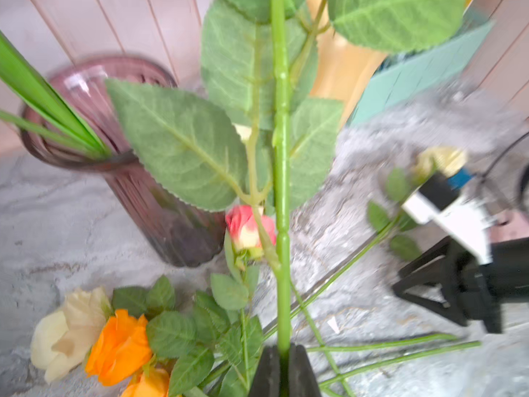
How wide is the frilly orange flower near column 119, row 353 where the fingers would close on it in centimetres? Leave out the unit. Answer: 5.0
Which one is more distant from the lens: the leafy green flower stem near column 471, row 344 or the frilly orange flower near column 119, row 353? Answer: leafy green flower stem
